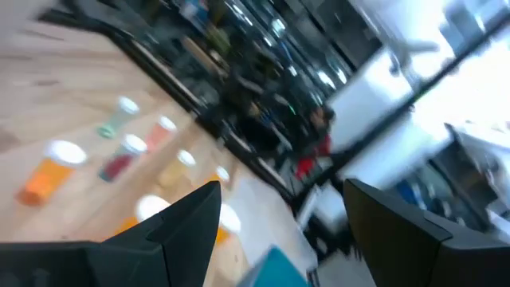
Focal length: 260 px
The photo shows the teal bin at [273, 272], relative to the white cap at [128, 104], on the right.
The answer for where the teal bin at [273, 272] is vertically in the image relative to the white cap at [128, 104] is down.
